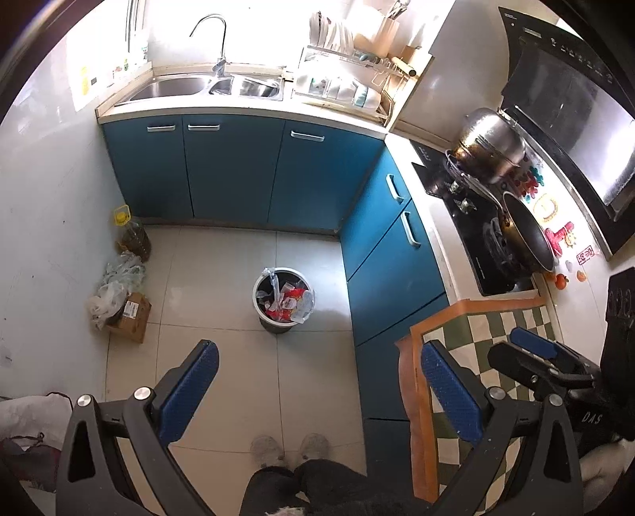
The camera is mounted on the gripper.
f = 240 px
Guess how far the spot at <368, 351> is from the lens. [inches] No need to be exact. 36 inches
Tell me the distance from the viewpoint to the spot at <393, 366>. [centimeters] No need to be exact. 74 centimeters
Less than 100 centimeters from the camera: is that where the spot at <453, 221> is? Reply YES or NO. YES
